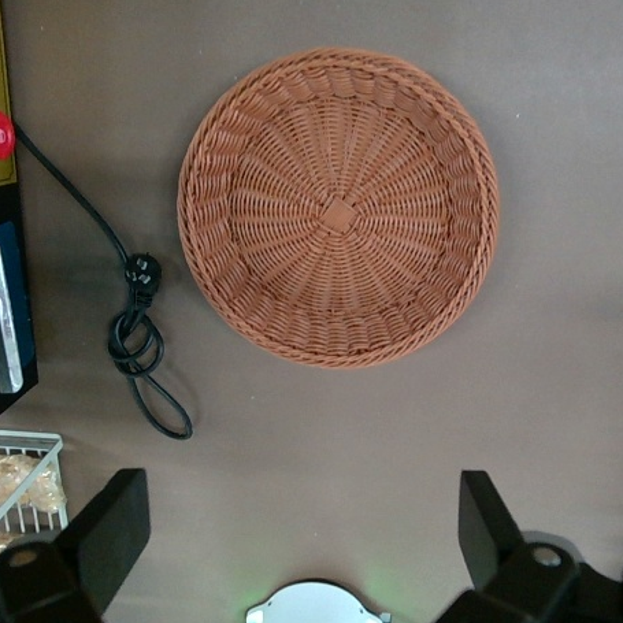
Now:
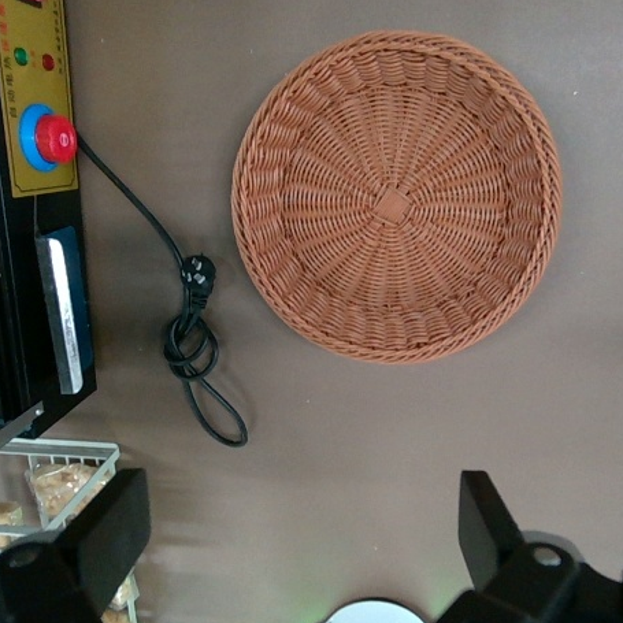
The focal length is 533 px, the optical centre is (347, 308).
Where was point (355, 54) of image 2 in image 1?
[304, 68]
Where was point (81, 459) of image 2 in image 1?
[22, 450]
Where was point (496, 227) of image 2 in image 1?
[437, 241]
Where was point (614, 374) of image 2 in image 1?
[541, 380]
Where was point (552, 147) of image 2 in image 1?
[491, 171]
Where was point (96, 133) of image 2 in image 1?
[36, 124]
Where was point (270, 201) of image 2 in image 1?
[217, 206]
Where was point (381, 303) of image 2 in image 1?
[325, 308]
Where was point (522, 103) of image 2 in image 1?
[465, 128]
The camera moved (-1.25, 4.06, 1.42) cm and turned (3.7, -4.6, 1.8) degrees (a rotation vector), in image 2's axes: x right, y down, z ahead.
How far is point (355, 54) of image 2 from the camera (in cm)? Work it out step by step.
Same point in image 1: (304, 68)
Lens distortion: small
Corrected for the turn = (304, 68) rotated by (-3.7, 4.6, -1.8) degrees = (341, 110)
Shift in y = 110 - 54 = 56 px
Pixels from centre = 110 - 308 = -198 px
Depth = (focal length * move down - pixels from centre * move ahead) / shift = (533 * 4.06 - (-198) * 1.42) / 56 = (2163.98 - (-281.16)) / 56 = 2445.14 / 56 = 43.7 cm
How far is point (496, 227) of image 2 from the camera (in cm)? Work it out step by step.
Same point in image 1: (437, 241)
Lens distortion: small
Corrected for the turn = (437, 241) rotated by (-3.7, 4.6, -1.8) degrees = (479, 271)
Shift in y = 271 - 227 = 44 px
Pixels from centre = 271 - 308 = -37 px
Depth = (focal length * move down - pixels from centre * move ahead) / shift = (533 * 4.06 - (-37) * 1.42) / 44 = (2163.98 - (-52.54)) / 44 = 2216.52 / 44 = 50.4 cm
